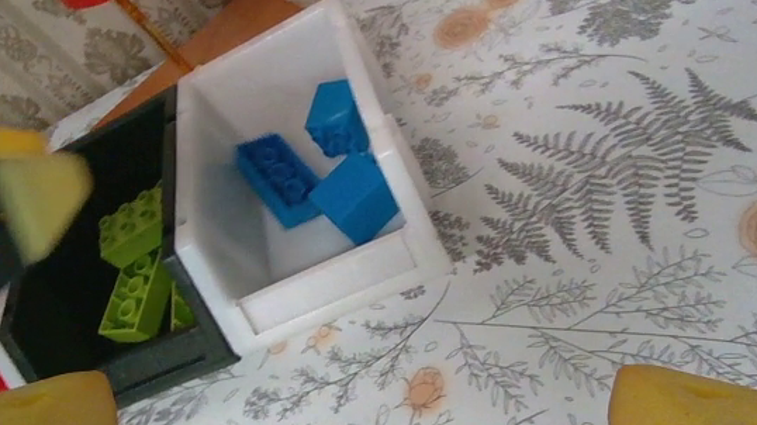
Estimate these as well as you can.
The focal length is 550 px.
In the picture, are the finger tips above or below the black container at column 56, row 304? below
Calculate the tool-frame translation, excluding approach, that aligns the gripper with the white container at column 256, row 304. 0.050 metres to the left, 0.098 metres down
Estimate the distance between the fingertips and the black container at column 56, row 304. 0.304 metres
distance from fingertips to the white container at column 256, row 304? 0.192 metres
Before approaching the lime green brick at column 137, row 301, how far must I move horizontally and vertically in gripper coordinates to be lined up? 0.140 metres to the left, 0.143 metres down
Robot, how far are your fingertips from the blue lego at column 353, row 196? 0.214 metres
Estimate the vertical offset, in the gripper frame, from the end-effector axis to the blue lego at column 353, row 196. 0.061 metres down
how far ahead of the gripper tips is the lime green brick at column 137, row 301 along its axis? 0.219 metres
